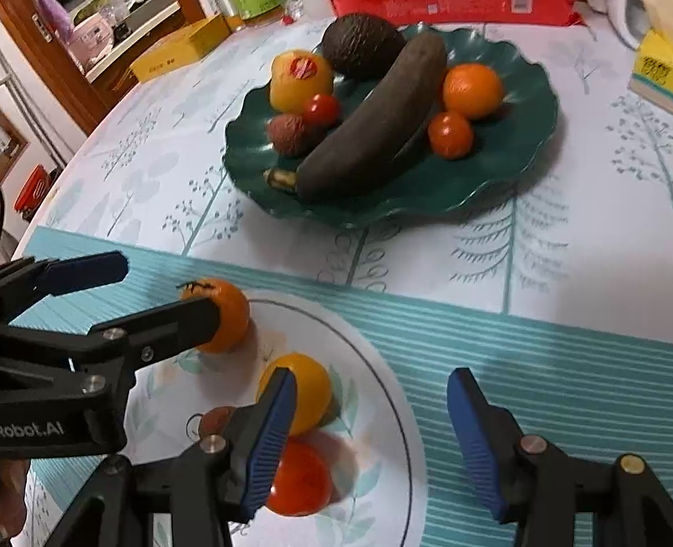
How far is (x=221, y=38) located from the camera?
493 millimetres

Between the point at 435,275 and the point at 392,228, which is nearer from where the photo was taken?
the point at 435,275

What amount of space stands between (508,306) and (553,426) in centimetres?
6.1

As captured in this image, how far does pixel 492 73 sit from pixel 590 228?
0.115 meters

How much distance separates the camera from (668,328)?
11.6 cm

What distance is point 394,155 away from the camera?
7.50 inches

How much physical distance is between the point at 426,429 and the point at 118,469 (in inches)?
4.70

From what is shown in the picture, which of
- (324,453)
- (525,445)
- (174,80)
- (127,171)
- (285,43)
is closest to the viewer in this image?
(525,445)

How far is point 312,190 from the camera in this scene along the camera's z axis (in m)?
0.197

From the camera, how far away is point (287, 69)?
0.229 meters

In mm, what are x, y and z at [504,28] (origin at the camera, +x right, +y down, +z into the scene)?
(174, -270, 285)

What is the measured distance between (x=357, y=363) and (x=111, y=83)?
1514 mm

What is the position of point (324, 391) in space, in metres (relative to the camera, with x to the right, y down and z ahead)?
(-0.006, 0.049, 0.143)

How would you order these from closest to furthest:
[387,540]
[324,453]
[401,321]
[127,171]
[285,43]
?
[387,540] < [324,453] < [401,321] < [127,171] < [285,43]

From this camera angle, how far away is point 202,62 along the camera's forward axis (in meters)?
0.462

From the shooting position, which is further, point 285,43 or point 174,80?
point 174,80

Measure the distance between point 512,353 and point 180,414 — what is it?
177 millimetres

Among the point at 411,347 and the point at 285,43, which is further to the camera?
the point at 285,43

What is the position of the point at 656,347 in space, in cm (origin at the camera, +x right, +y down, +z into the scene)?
(15.2, 3.5, 11.5)

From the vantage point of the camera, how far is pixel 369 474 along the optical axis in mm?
135

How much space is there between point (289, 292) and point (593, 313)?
0.159 metres

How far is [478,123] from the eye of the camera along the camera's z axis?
0.208m

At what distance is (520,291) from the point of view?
153 millimetres
